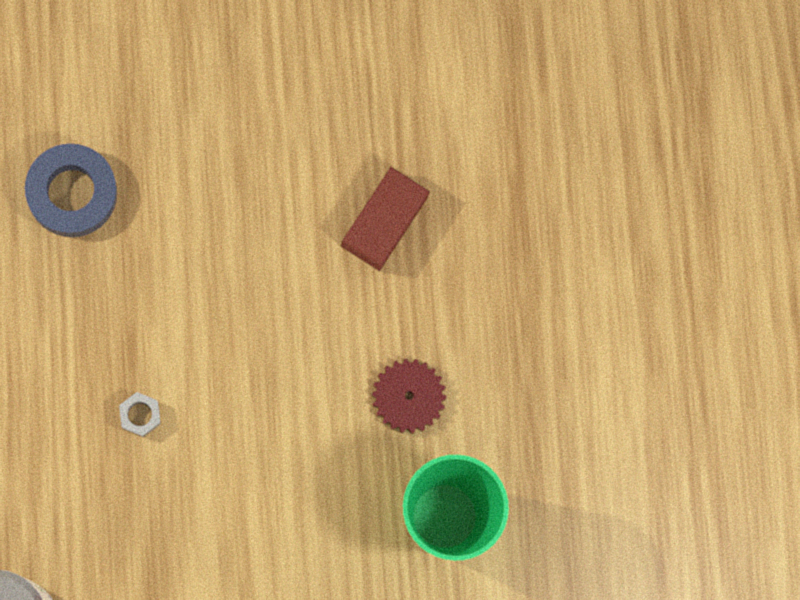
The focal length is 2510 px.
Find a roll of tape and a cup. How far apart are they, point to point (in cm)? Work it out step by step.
Roll of tape: pixel (63, 163), depth ≈ 169.3 cm
Cup: pixel (455, 507), depth ≈ 169.0 cm
Gap in the image plane ≈ 35.2 cm
Depth gap = 169.3 − 169.0 = 0.3 cm
Distance = √(gap in the image plane² + depth gap²) = √(35.2² + 0.3²) = 35.2 cm
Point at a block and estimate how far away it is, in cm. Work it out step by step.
Location: (385, 218)
Edges: (359, 258), (411, 179)
Size in the image = √((411 − 359)² + (258 − 179)²) = 95 px
Physical size ≈ 6.5 cm
Depth = focal length × physical size / size in the image = 2510 × 6.5 / 95 = 171.7 cm
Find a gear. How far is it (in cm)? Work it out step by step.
Location: (415, 385)
Edges: (382, 422), (435, 369)
Size in the image = √((435 − 382)² + (422 − 369)²) = 75 px
Physical size ≈ 5.1 cm
Depth = focal length × physical size / size in the image = 2510 × 5.1 / 75 = 170.7 cm
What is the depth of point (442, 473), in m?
1.648
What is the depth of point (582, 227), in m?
1.728
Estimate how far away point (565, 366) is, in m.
1.713
